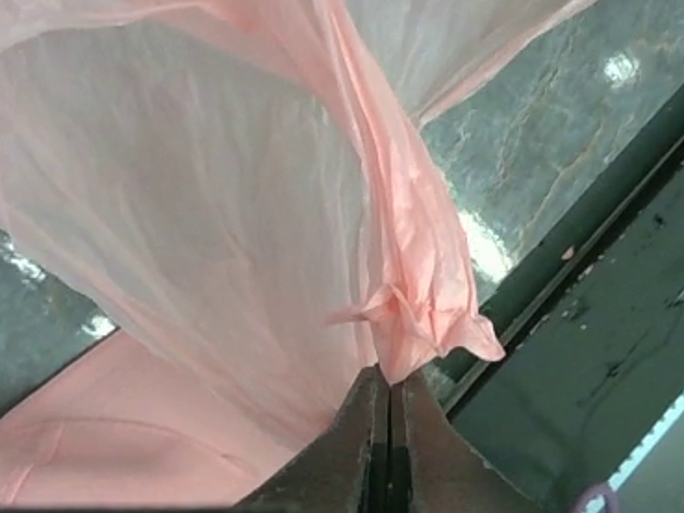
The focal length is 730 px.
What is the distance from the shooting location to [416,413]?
112 mm

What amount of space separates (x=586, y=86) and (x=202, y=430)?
0.27 metres

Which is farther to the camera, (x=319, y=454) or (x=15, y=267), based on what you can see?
(x=15, y=267)

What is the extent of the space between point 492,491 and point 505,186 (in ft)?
1.06

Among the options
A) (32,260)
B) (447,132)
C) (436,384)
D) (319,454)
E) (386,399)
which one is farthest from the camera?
(436,384)

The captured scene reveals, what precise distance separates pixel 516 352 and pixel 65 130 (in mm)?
256

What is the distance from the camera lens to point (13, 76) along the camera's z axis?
29.0cm

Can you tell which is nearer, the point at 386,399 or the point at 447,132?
the point at 386,399

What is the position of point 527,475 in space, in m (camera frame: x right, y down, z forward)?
(0.110, 0.130, 0.419)

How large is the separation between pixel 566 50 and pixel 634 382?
20.3 cm

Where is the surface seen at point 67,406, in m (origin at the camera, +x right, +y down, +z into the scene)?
(-0.117, 0.065, 0.318)

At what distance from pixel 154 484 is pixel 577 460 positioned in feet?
0.85

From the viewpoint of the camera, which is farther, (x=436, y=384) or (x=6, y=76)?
(x=436, y=384)

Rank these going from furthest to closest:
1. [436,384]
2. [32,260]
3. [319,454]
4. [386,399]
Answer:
[436,384] > [32,260] > [386,399] > [319,454]

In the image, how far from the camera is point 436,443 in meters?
0.10

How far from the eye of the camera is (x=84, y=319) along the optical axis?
1.092 feet

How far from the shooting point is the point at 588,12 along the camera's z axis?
0.39 meters

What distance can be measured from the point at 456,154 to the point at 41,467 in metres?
0.24

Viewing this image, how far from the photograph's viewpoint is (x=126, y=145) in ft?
0.99

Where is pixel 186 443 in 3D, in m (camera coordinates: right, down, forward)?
(-0.066, 0.080, 0.312)

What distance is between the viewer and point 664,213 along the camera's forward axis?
42.4cm

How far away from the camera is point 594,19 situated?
0.39m

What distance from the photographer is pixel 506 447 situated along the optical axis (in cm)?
41.2
